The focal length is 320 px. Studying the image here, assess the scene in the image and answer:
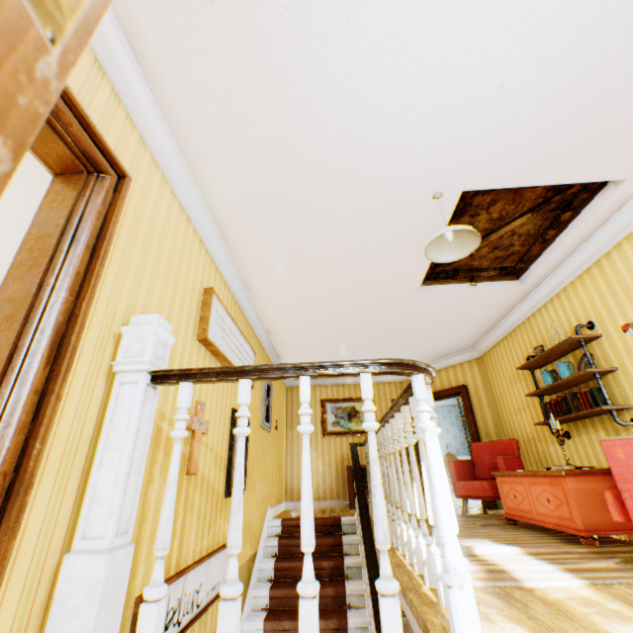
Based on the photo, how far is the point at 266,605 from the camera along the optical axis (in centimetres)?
438

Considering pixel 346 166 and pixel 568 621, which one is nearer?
pixel 568 621

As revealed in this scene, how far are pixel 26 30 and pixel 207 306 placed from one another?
317cm

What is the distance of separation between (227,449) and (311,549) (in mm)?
2689

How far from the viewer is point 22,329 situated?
1356 mm

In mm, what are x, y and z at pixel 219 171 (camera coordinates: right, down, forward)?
(-890, -1323, 2891)

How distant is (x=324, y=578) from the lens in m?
4.72

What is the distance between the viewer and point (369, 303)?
17.1ft

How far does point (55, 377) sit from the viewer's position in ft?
4.59

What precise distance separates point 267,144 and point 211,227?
1150 mm

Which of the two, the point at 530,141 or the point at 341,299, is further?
the point at 341,299

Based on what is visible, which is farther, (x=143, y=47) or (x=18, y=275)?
(x=143, y=47)

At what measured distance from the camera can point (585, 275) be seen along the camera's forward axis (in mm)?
4125

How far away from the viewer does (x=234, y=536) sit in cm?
145

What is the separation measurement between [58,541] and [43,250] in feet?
4.48

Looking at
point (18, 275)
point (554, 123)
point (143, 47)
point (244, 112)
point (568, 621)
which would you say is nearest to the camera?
point (18, 275)

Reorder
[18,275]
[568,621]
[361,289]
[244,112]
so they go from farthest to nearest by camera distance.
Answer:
[361,289] > [244,112] > [568,621] > [18,275]

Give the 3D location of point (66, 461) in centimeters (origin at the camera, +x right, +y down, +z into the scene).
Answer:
(-121, 70, 153)

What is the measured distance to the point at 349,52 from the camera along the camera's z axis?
6.93 ft

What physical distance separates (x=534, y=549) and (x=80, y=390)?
377cm

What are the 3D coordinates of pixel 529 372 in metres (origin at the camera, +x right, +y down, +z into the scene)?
(3.63, 0.95, 5.39)

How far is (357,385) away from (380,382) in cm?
64

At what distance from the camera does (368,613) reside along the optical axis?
158 inches
